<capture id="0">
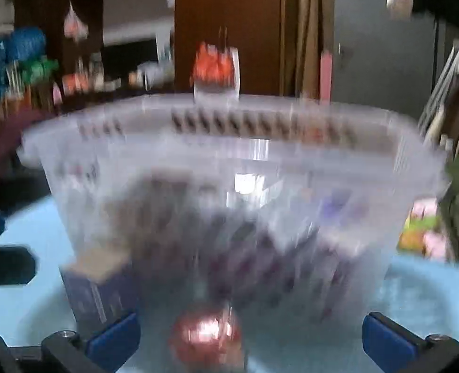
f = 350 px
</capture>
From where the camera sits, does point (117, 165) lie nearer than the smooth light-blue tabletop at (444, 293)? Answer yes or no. yes
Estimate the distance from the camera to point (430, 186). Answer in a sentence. The photo places point (430, 186) at a depth of 147 mm.
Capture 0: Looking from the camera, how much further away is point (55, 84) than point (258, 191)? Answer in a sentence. Seen from the camera, point (55, 84) lies further off than point (258, 191) by about 2676 mm.
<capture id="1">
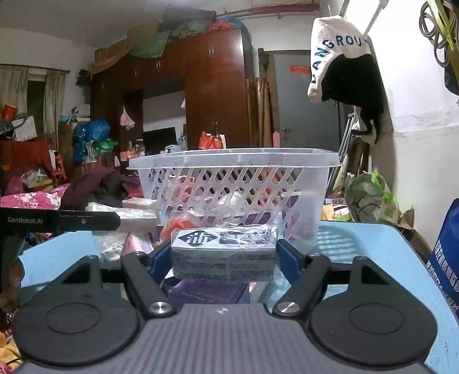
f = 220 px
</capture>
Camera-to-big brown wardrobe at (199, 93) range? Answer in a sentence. In camera coordinates, the big brown wardrobe at (199, 93) has a depth of 2448 mm.
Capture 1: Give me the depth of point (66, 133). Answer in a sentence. The camera sees point (66, 133) at a depth of 2758 mm.
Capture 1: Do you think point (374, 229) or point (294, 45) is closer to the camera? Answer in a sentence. Out of point (374, 229) and point (294, 45), closest to the camera is point (374, 229).
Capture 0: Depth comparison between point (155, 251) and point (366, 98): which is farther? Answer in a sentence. Of point (155, 251) and point (366, 98), the camera is farther from point (366, 98).
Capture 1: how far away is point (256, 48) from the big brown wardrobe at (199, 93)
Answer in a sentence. As the crow flies, the big brown wardrobe at (199, 93) to point (256, 48) is 1135 mm.
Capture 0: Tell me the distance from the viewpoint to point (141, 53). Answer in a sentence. The range from the camera to point (141, 53) is 2804 mm.
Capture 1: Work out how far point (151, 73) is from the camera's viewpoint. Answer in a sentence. The photo places point (151, 73) at a depth of 2564 mm.
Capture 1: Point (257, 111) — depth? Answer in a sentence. The camera is separated from point (257, 111) by 2586 mm.
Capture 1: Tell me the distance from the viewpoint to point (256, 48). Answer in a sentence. The photo places point (256, 48) at a depth of 2628 mm.
